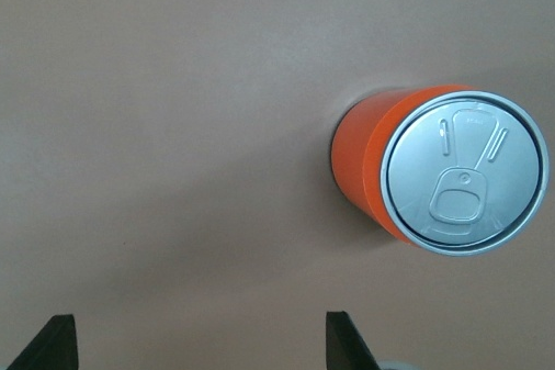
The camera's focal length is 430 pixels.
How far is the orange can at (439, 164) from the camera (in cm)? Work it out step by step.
True span ≈ 16.2 cm
Endpoints: (415, 244), (463, 86)
Span in pixels = sqrt((463 - 415)^2 + (244 - 86)^2) = 165 px
Depth = focal length * true span / span in pixels = 430 * 16.2 / 165 = 42.2 cm
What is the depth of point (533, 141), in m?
0.415
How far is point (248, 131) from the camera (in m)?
0.623
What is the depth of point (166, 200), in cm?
64.1
